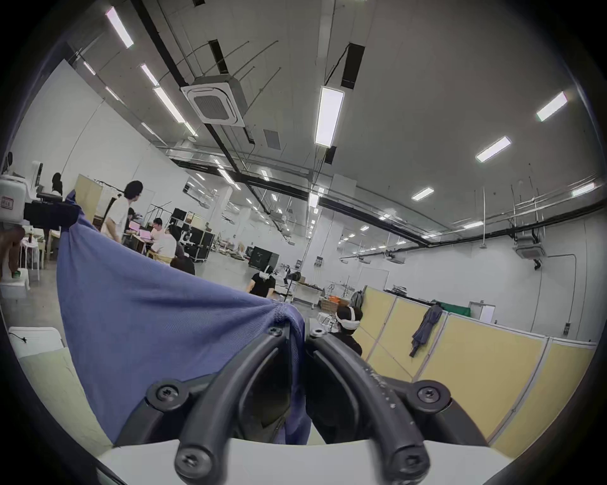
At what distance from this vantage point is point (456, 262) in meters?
5.434

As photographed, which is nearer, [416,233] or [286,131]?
[286,131]

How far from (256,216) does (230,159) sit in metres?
3.622

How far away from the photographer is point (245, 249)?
26.396ft

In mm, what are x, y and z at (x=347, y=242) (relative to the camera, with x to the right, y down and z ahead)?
(1985, -13, 8054)

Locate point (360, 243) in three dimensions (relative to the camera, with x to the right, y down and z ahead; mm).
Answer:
(2643, 31, 8105)

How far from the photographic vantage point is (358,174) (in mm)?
6407

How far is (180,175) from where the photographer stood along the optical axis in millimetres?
5208

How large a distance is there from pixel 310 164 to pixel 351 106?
325.2cm

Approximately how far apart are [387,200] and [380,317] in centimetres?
632.6

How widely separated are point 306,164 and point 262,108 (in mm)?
2958

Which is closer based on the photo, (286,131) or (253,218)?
(286,131)

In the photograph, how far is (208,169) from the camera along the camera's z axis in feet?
20.602

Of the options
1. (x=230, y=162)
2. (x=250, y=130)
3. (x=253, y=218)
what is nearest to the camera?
(x=230, y=162)

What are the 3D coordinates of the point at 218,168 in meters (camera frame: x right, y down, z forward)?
(-2.969, -2.596, 5.486)

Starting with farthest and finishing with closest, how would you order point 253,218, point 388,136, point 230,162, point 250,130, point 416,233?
point 253,218 → point 416,233 → point 250,130 → point 230,162 → point 388,136

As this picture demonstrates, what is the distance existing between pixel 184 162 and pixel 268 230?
5082 mm

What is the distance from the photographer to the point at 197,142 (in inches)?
265.62

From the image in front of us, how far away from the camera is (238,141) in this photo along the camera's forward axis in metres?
6.443

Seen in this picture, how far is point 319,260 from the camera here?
21.186 feet

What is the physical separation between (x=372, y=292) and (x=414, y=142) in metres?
4.109

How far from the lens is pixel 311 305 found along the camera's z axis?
20.080 feet
